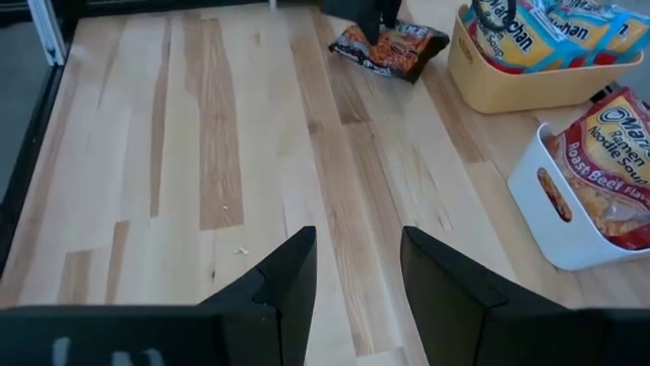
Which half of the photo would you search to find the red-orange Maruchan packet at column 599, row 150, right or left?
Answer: Right
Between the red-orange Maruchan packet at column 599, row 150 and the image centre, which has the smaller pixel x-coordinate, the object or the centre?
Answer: The centre
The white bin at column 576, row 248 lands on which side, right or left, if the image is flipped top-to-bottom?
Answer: Right
